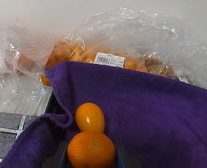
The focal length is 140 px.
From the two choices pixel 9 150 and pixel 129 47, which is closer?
pixel 9 150

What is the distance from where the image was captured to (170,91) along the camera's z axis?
251mm

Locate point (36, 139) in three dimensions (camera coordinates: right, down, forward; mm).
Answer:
(-54, 44, 98)

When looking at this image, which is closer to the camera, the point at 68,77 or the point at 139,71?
the point at 68,77

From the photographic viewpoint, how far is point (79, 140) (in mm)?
93

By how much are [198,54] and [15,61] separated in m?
0.42

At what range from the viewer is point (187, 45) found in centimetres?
32.3

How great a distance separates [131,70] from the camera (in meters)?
0.24

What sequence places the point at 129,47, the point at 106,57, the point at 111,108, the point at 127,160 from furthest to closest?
1. the point at 129,47
2. the point at 106,57
3. the point at 111,108
4. the point at 127,160

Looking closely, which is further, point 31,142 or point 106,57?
point 106,57

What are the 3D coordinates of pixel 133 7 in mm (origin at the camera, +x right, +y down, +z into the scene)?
(81, -205, 325)

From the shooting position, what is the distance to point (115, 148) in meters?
0.10

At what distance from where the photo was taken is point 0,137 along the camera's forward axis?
12.0cm

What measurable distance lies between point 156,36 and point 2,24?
1.370 ft

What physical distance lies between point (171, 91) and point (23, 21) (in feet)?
1.29

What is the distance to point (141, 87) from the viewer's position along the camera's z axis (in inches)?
9.47

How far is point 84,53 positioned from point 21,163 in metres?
0.24

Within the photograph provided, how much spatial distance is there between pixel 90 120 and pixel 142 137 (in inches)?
2.83

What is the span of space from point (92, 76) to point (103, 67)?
0.93 inches

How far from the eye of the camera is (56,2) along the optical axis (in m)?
0.30

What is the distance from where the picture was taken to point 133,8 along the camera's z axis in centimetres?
32.8

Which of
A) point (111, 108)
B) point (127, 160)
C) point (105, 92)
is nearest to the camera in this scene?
point (127, 160)

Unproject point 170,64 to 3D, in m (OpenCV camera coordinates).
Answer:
(0.155, -0.050, 0.299)
